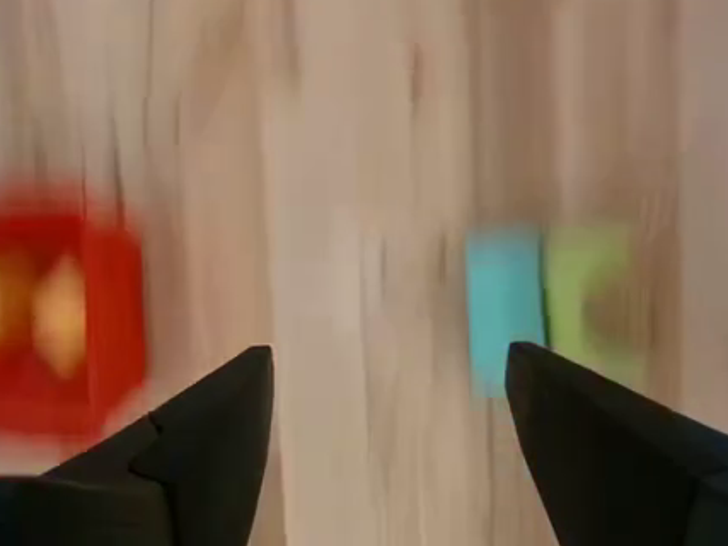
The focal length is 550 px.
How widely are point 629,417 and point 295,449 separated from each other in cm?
21.1

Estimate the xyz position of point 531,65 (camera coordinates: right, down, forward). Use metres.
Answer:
(0.068, -0.085, 0.229)

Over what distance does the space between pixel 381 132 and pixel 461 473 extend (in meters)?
0.155

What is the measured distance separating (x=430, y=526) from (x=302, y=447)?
0.224 feet

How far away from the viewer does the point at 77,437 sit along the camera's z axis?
0.769 ft

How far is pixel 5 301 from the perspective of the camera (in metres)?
0.262

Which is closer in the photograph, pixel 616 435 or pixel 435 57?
pixel 616 435

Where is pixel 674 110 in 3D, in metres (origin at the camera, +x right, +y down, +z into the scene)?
(0.120, -0.063, 0.219)

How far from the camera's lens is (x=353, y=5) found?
9.53 inches

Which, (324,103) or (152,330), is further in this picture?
(152,330)

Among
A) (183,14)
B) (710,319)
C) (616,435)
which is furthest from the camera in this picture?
(183,14)

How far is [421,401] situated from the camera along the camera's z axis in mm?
248

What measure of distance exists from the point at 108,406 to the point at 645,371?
0.226 metres

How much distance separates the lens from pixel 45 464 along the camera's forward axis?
0.296m

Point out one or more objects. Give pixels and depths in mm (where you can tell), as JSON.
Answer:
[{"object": "light blue block", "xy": [503, 307], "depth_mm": 222}, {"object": "green block", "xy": [589, 296]}]

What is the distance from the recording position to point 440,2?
234mm

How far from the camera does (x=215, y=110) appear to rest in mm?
259

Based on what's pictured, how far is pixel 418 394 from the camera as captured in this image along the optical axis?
0.249m
